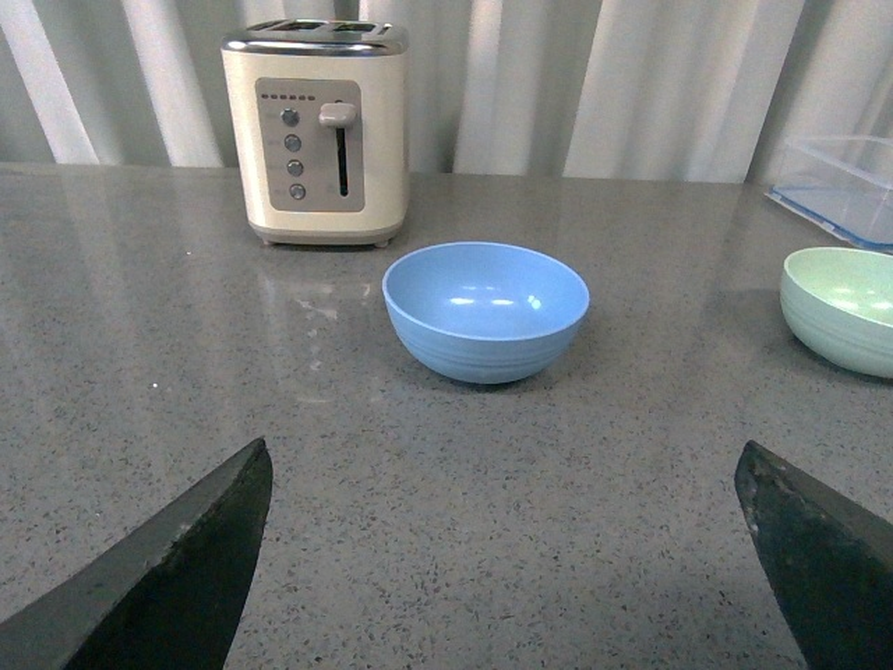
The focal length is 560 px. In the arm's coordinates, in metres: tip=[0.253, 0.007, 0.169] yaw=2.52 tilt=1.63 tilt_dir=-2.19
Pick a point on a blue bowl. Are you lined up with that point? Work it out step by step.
Blue bowl: pixel (487, 309)
Going straight down, the gripper lands: below the image
Error right in the image ≈ 0.027 m
Error up in the image ≈ 0.309 m
Image right, in the arm's axes = (cos(yaw), sin(yaw)) = (cos(2.52), sin(2.52)) = (-0.813, 0.582)
Image up, in the arm's axes = (-sin(yaw), cos(yaw)) = (-0.582, -0.813)
Move = error right × image right + error up × image up = 0.027 × (-0.813, 0.582) + 0.309 × (-0.582, -0.813) = (-0.202, -0.236) m
Target = tip + move = (0.253, 0.007) + (-0.202, -0.236) = (0.051, -0.229) m
Length of the move = √((-0.202)² + (-0.236)²) = 0.311 m
Lined up (within 0.02 m)? 0.311 ≥ 0.02, so no
